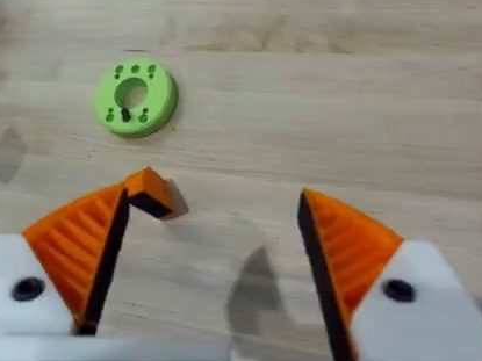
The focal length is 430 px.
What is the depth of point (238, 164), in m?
0.417
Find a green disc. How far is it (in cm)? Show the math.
Location: (136, 121)
Endpoints: (95, 98), (177, 98)
Apparent size = 177 - 95 = 82 px
True size ~ 9.0 cm
Depth = focal length * true size / apparent size = 430 * 9.0 / 82 = 47.2 cm
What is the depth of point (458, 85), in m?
0.384
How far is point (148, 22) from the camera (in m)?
0.495
